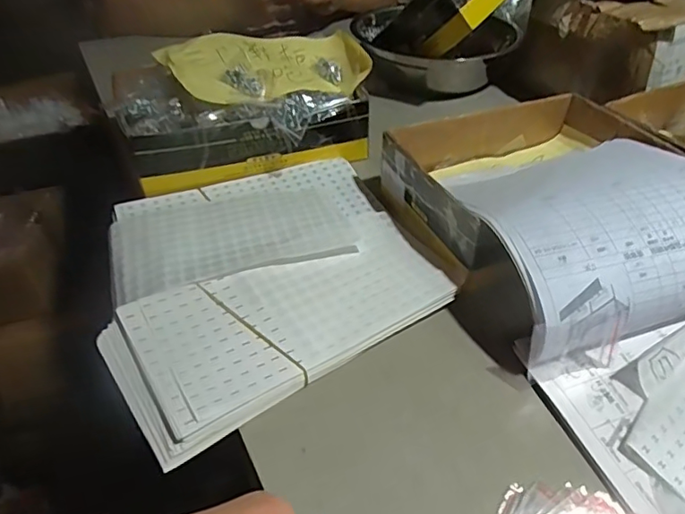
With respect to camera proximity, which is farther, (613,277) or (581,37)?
(581,37)

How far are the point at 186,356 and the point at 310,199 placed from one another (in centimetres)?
21.7

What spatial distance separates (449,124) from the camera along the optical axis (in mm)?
557

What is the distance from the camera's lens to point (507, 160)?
0.601m

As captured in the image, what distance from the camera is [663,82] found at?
628mm

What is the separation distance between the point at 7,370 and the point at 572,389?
99.1cm

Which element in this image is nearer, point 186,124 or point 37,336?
point 186,124

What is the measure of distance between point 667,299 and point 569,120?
0.309m

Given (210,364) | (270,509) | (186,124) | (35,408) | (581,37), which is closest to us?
(270,509)

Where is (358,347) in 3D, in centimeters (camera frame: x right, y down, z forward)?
(1.2, 6.7, 39.5)

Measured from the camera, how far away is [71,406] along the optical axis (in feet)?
3.214

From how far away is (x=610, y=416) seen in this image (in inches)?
13.81

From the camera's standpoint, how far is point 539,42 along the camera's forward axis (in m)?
0.727

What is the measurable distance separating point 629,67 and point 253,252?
1.654 feet

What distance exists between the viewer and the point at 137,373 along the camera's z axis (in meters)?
0.388

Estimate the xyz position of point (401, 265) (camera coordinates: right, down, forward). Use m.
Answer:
(0.051, 0.007, 0.457)

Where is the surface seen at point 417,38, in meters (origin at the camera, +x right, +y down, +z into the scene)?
(0.100, -0.288, 0.699)

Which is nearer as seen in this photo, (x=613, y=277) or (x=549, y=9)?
(x=613, y=277)

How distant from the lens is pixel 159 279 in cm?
44.9

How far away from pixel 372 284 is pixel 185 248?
171 mm

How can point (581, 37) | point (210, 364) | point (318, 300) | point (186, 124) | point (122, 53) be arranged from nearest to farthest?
point (210, 364) < point (318, 300) < point (186, 124) < point (581, 37) < point (122, 53)

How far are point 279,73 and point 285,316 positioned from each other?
0.298 metres

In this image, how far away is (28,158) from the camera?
1.215 meters
